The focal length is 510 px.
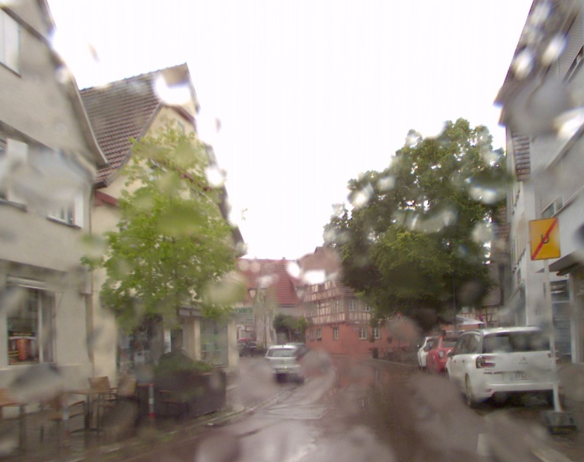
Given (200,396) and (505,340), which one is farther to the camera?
(200,396)

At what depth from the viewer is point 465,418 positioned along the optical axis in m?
8.93

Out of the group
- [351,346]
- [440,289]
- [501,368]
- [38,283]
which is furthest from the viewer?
[351,346]

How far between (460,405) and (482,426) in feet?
8.01

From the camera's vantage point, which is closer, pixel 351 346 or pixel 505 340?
pixel 505 340

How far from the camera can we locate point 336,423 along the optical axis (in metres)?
8.91

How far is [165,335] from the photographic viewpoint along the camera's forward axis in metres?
18.0

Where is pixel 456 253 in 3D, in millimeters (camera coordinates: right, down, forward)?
(7975, 1231, 25551)

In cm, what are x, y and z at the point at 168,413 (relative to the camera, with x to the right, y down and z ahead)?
(-259, 374, 1013)

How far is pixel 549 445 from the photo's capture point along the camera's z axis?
6.43 metres

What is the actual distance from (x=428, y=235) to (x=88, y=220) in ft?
57.7

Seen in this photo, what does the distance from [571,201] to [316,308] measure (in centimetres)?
4239

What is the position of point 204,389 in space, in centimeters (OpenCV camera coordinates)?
(-189, 332, 1042)

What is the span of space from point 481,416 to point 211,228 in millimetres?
6734

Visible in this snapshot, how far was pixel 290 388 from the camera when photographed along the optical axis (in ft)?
55.4

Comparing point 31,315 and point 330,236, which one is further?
point 330,236

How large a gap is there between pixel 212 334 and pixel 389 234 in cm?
1057

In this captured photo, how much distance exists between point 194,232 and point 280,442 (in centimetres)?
533

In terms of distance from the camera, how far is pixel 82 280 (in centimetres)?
1361

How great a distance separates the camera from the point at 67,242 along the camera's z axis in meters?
13.1

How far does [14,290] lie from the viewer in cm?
1104

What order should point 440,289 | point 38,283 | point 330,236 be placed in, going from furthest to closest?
point 330,236
point 440,289
point 38,283

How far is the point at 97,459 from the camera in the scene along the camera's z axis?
6.90m
